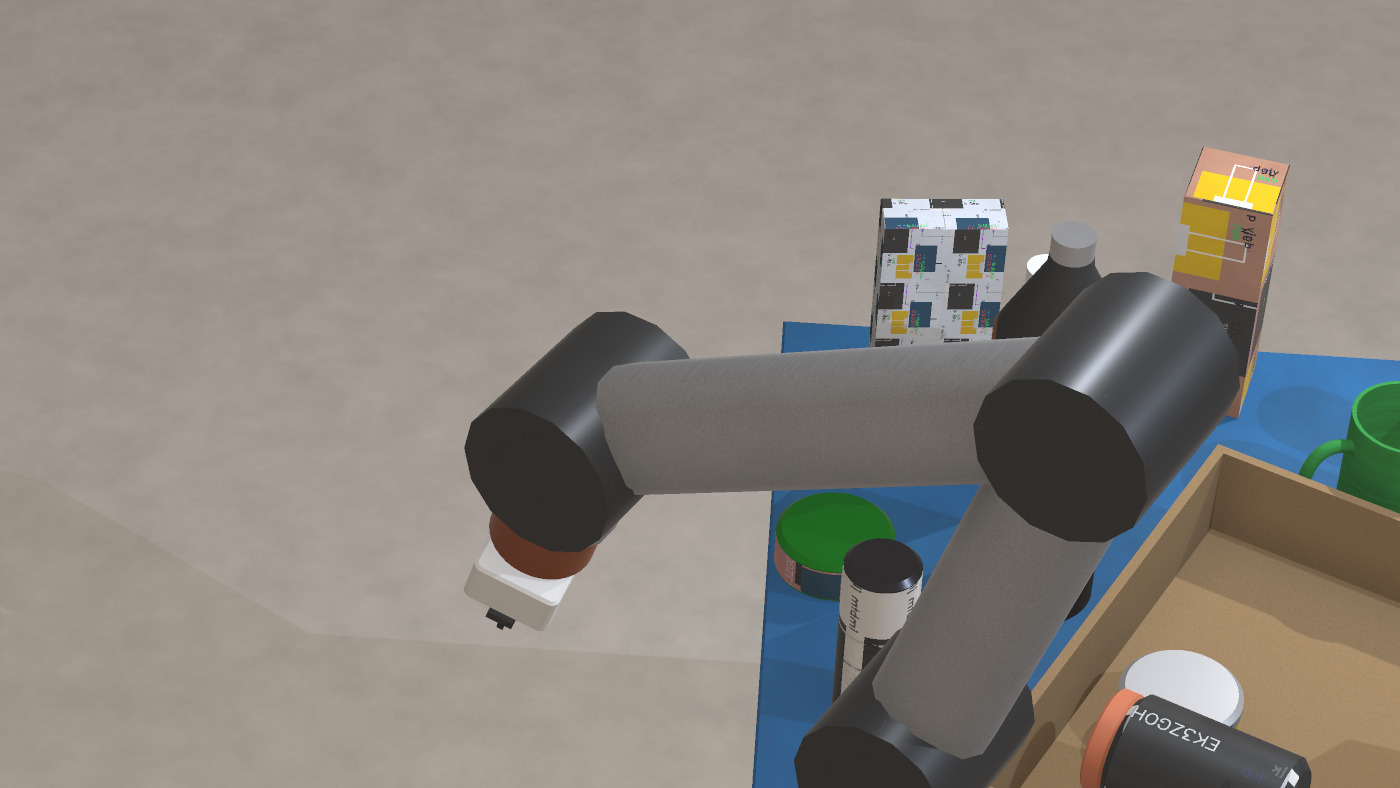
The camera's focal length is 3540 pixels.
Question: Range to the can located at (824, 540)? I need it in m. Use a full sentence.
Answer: The distance from the camera to the can located at (824, 540) comes out to 2.50 m.

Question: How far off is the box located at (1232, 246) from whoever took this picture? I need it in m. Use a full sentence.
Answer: The distance from the camera to the box located at (1232, 246) comes out to 2.58 m.

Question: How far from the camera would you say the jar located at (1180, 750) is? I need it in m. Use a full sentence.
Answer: The z-distance from the camera to the jar located at (1180, 750) is 2.29 m.

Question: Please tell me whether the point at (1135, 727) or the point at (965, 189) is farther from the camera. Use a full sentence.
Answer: Of the point at (1135, 727) and the point at (965, 189), the more distant from the viewpoint is the point at (965, 189).

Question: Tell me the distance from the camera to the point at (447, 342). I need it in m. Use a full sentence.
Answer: Looking through the camera, the point at (447, 342) is about 4.12 m away.

